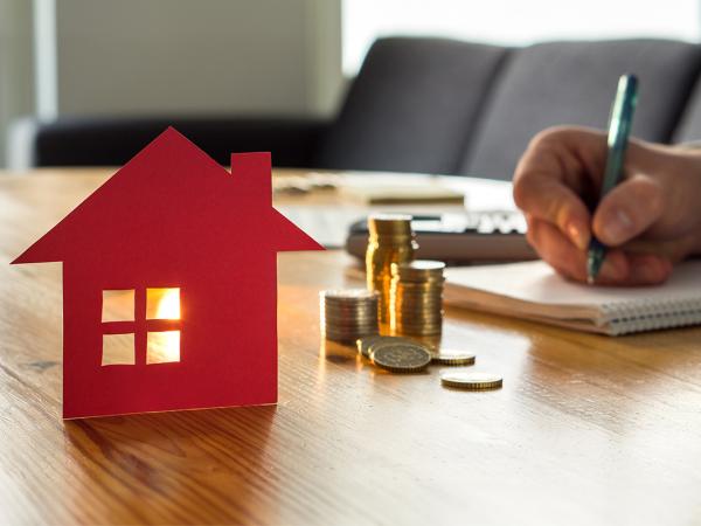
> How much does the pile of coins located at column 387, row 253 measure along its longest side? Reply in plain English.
The longest measurement of the pile of coins located at column 387, row 253 is around 2.1 in.
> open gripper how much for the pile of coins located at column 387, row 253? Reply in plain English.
The estimated width of the pile of coins located at column 387, row 253 is 0.9 in.
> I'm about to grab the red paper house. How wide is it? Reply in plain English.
The width of the red paper house is 4.1 in.
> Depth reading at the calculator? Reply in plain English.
In camera coordinates, the calculator has a depth of 41.3 in.
